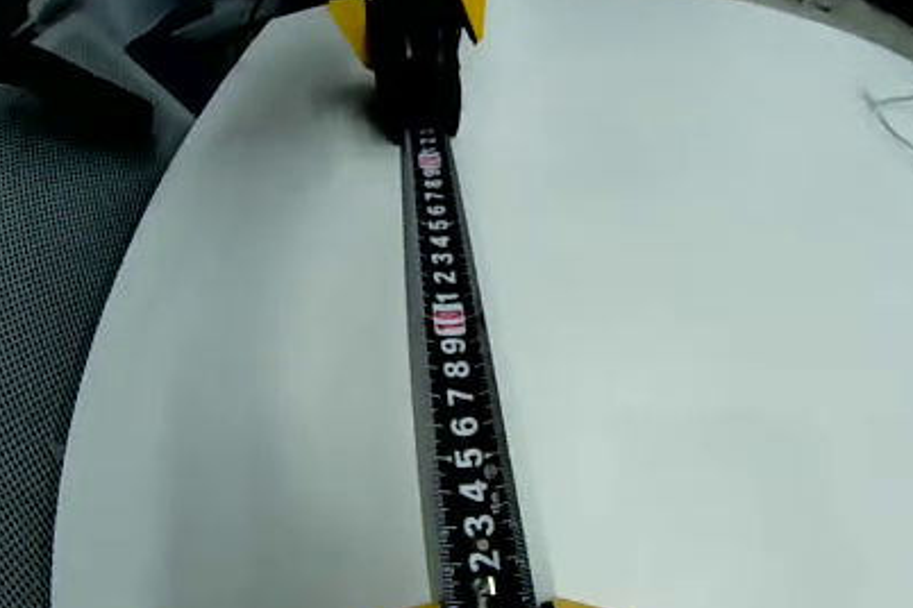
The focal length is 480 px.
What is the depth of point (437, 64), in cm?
20.5
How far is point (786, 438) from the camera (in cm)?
14.6
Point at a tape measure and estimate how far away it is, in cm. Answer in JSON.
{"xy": [471, 497], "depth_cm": 12.9}
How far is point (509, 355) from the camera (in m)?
0.163
